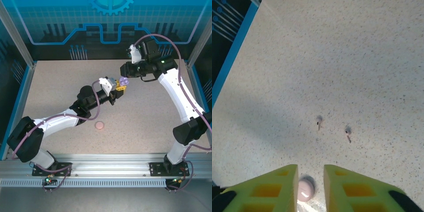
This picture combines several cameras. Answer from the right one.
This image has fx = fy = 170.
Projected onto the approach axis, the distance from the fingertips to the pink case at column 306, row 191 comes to 21 cm.
